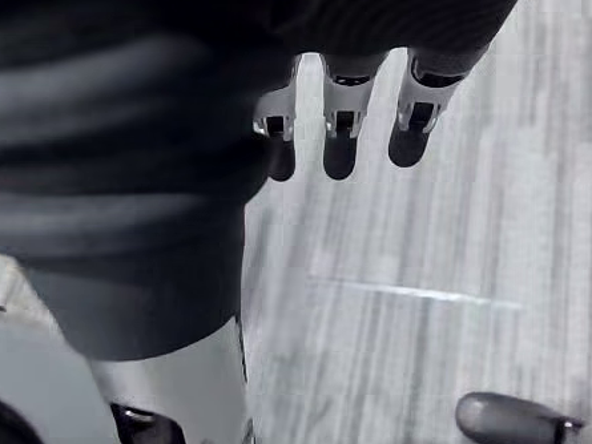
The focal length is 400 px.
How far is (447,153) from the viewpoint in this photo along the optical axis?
2.230 feet

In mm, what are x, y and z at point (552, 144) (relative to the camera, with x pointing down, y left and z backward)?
(-117, -391, -624)

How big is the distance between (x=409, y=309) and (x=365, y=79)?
0.502 metres

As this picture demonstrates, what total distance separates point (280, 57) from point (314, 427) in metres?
0.602

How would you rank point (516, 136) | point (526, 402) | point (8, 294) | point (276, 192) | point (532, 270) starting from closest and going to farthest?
point (526, 402), point (532, 270), point (516, 136), point (276, 192), point (8, 294)

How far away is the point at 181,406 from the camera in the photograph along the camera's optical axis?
0.185ft

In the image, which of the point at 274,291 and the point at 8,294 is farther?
the point at 8,294

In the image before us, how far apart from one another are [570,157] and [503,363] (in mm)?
325

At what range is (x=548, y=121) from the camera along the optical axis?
64.2 cm

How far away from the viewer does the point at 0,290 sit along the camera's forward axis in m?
1.001

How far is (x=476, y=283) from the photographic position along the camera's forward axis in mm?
572

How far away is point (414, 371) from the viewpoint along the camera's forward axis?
1.802 feet

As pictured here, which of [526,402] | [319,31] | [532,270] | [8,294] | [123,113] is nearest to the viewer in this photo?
[123,113]

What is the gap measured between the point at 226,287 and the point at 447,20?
0.192 feet

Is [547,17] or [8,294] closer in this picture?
[547,17]

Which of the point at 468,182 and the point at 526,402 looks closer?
the point at 526,402

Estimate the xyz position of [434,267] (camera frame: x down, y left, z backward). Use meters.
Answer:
(0.071, -0.210, -0.604)

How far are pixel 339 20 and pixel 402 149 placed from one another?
115mm

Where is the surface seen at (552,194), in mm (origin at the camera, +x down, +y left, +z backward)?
(-39, -375, -592)

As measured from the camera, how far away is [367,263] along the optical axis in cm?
64.3

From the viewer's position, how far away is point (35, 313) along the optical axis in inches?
35.77

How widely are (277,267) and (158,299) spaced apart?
2.160ft

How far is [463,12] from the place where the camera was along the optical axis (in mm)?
71
